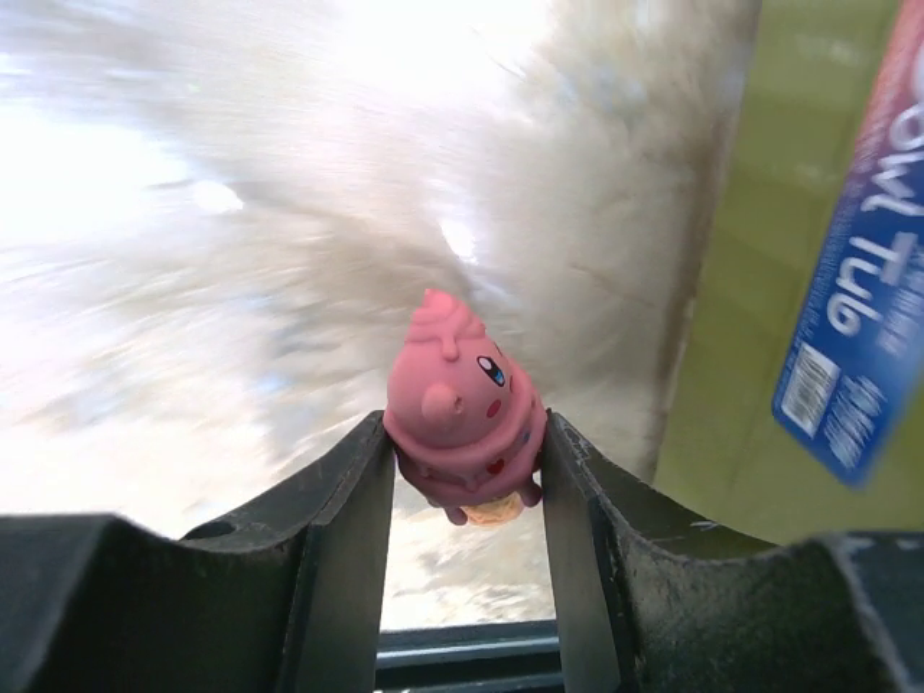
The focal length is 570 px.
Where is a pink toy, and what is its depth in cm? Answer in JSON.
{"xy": [464, 412], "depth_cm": 12.5}
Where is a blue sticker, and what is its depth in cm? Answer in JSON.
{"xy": [848, 378], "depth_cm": 11.3}
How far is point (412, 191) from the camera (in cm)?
15.4
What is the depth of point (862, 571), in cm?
3.2
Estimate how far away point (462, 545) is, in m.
0.23
